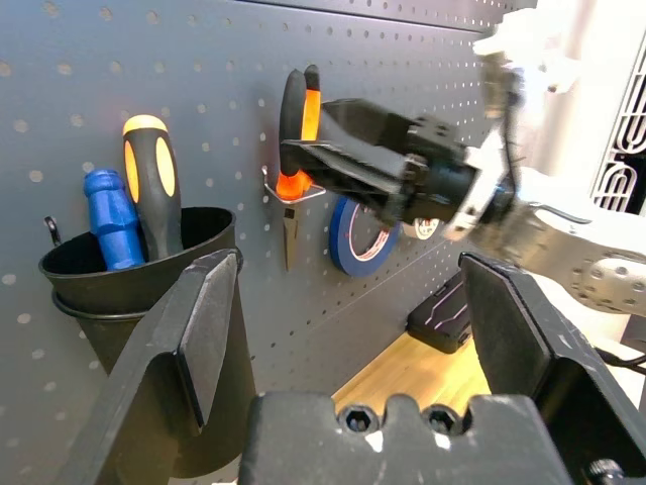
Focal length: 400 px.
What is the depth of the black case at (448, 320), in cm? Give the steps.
Actual size ≈ 9.0 cm
Edges: (429, 297), (466, 340)
Apparent size = sqrt((466 - 429)^2 + (340 - 297)^2) = 57 px
Depth = focal length * actual size / apparent size = 400 * 9.0 / 57 = 63.2 cm
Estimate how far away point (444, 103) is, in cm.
49.7
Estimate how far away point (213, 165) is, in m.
0.272
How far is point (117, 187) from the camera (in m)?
0.195
